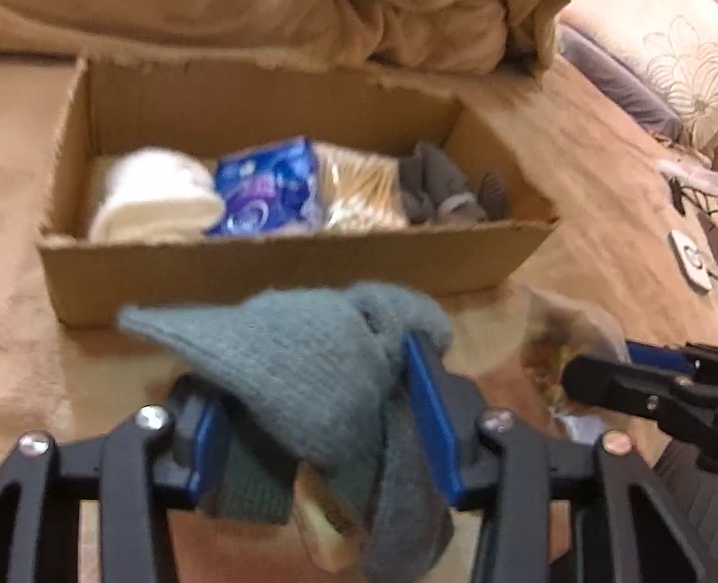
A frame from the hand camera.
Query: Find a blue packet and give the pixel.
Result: <264, 188>
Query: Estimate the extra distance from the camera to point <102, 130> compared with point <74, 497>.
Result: In this image, point <102, 130> is behind point <74, 497> by roughly 0.118 m.
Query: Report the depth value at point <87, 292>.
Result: The camera is separated from point <87, 292> by 0.127 m.
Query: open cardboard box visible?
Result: yes
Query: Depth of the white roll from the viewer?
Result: The distance from the camera to the white roll is 0.131 m.
